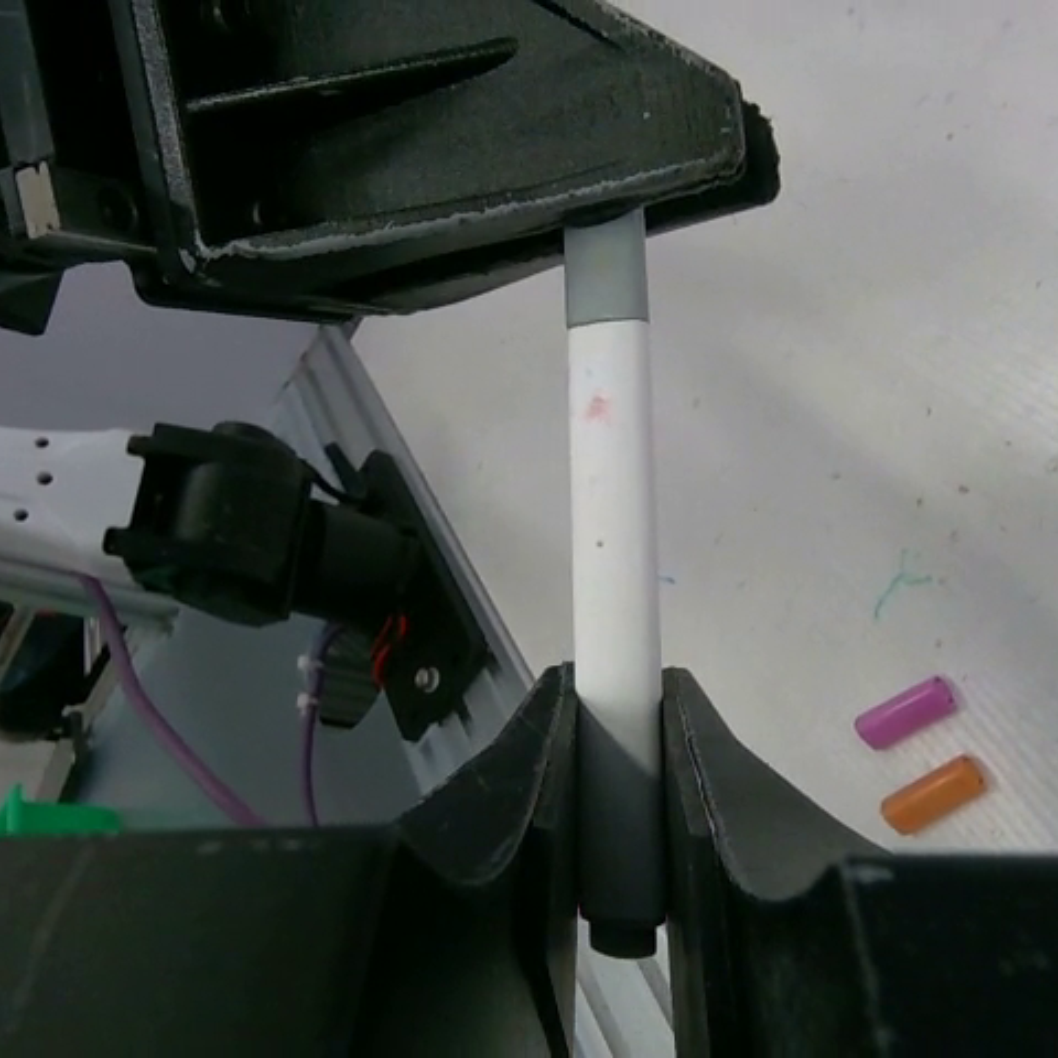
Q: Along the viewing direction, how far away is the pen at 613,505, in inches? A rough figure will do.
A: Around 5 inches
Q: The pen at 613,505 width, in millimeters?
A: Around 12 millimeters
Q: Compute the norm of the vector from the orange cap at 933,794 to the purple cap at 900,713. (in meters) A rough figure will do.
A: Around 0.03 meters
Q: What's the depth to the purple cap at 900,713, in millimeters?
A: Around 274 millimeters
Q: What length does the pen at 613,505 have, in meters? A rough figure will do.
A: Around 0.10 meters
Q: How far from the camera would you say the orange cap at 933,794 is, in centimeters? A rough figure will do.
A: Around 26 centimeters
